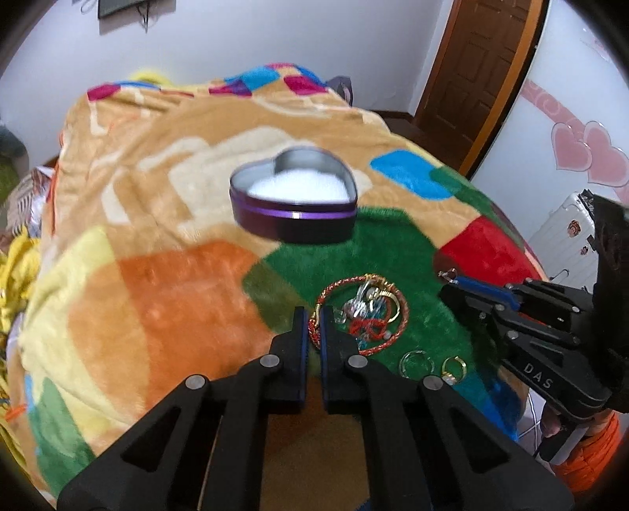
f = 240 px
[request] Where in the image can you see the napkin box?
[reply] No napkin box in view, so I can't say.
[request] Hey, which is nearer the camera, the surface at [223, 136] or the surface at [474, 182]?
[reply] The surface at [223, 136], it seems.
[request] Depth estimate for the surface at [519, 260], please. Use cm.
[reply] Depth: 19.6 cm.
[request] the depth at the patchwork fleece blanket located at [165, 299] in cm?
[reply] It's about 11.2 cm away.
